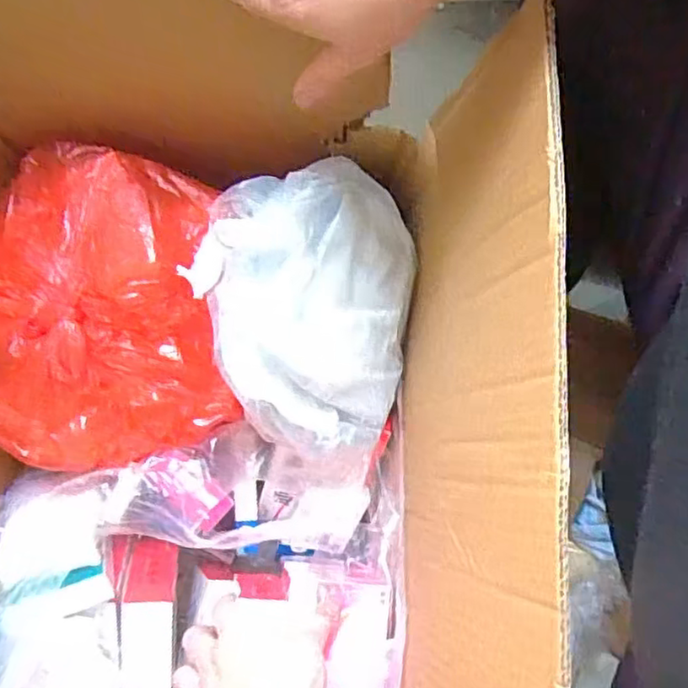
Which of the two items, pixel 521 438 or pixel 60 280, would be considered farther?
pixel 60 280

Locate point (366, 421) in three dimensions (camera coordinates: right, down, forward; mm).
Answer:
(19, 66, 545)

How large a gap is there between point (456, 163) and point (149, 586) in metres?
0.44

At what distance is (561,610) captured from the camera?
0.980 ft

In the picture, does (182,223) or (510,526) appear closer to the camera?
(510,526)

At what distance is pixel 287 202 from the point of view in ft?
1.54

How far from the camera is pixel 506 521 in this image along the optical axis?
348 mm

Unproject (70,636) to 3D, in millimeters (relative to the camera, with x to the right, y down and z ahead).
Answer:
(-220, 236, 523)

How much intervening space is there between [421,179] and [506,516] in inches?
11.38

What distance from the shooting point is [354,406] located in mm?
526

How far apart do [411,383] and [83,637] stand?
0.34 metres

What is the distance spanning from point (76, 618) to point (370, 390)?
30.1cm

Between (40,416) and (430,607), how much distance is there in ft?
1.09

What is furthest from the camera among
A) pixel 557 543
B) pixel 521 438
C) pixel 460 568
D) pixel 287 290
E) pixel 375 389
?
pixel 375 389

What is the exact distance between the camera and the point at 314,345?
19.74 inches

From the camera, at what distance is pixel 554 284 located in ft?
1.08

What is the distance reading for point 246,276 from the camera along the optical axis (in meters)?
0.47

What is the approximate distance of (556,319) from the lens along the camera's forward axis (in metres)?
0.33

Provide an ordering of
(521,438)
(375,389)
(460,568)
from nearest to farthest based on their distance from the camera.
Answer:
(521,438)
(460,568)
(375,389)

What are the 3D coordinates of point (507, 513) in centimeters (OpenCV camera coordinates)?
(8.7, 9.0, 34.7)

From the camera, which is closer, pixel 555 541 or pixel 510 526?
pixel 555 541

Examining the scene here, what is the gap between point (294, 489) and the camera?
62.5 cm

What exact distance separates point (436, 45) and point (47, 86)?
327 mm
